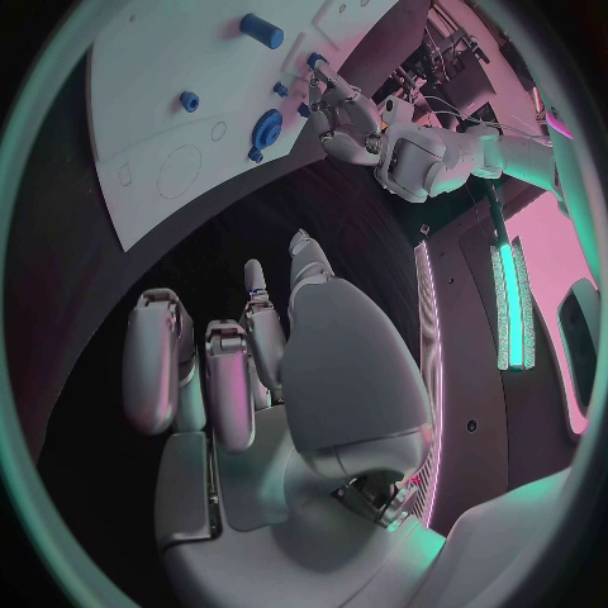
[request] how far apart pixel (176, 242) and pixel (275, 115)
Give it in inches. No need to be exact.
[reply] 9
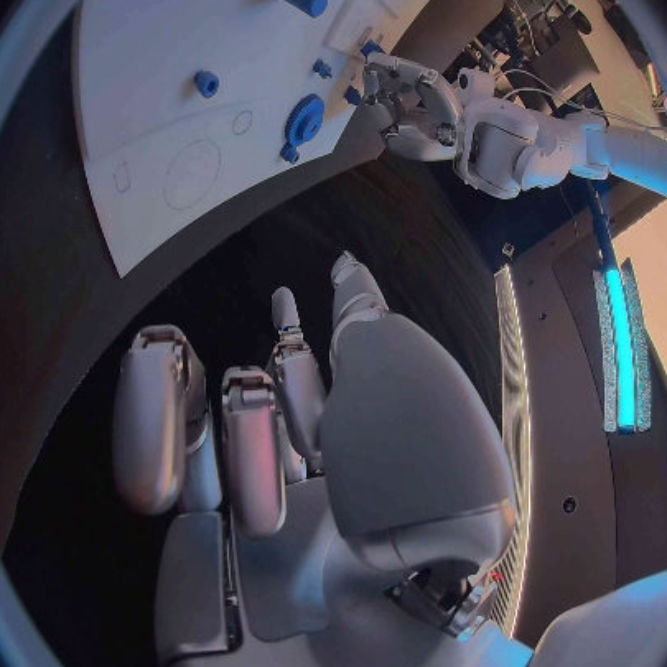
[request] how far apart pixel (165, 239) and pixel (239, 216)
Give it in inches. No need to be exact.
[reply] 6
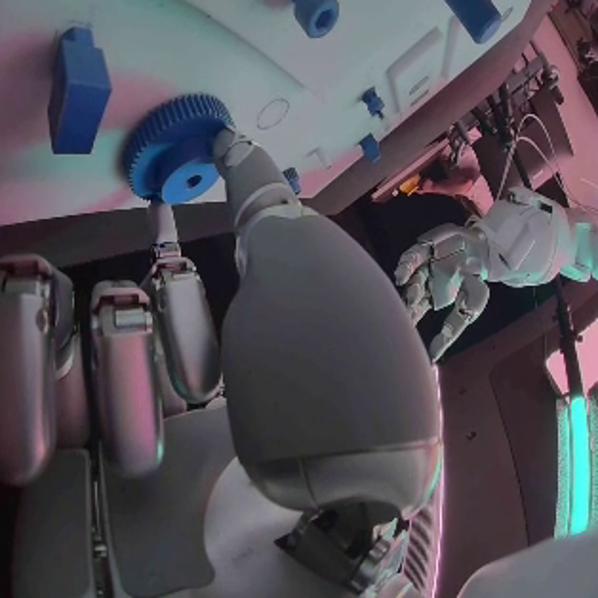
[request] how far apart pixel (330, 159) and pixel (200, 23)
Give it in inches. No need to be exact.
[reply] 9
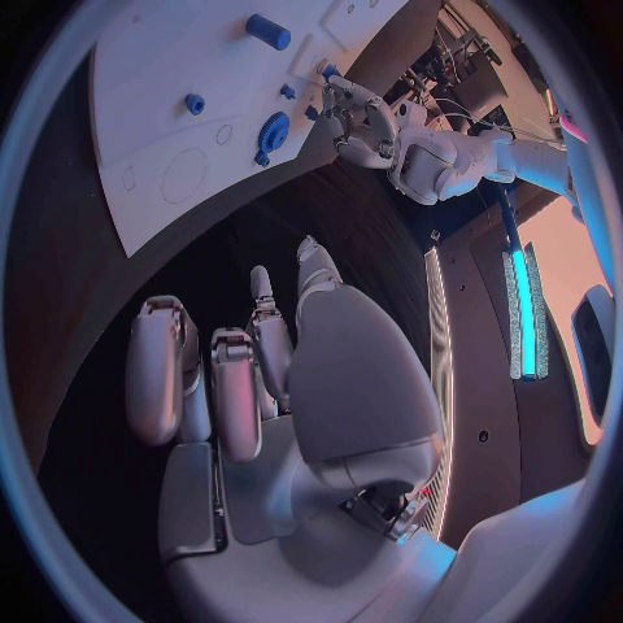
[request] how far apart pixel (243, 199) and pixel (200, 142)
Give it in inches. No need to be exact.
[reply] 8
